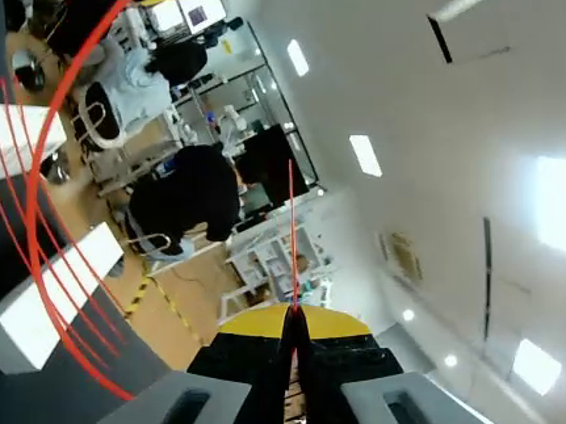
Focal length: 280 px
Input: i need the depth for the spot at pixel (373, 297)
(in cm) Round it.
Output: 547cm.
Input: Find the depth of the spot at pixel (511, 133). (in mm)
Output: 1249mm.
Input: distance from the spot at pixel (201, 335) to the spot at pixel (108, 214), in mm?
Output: 1394mm.
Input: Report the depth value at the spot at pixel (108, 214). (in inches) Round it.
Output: 70in.
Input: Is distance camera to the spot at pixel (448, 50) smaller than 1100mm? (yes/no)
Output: No.
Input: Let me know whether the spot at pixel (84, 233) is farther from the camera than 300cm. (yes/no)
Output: No.
